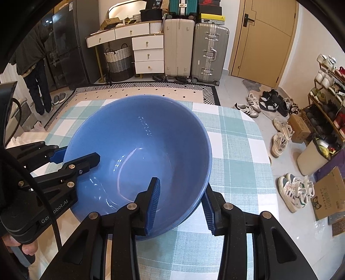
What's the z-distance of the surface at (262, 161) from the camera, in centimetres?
I'd estimate 29.8 centimetres.

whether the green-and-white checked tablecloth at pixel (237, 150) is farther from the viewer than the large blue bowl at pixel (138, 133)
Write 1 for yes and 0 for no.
1

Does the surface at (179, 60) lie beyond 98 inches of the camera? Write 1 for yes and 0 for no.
0

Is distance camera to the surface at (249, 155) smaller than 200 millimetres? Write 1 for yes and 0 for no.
0

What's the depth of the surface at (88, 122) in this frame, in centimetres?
That's 15.2 centimetres.

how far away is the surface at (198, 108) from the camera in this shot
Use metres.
0.408 metres.

